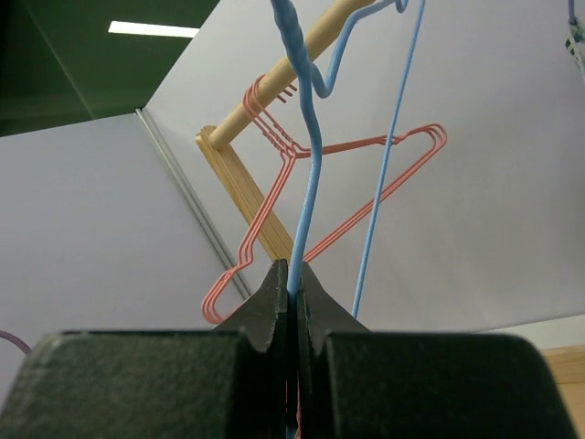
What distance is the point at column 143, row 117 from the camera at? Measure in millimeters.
1082 mm
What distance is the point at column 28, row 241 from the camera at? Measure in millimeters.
796 mm
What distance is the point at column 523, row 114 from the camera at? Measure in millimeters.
566 mm
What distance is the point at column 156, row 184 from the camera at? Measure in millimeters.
1064 mm
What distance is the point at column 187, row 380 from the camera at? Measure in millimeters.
31 mm
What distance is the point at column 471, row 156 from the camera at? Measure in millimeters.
631 mm
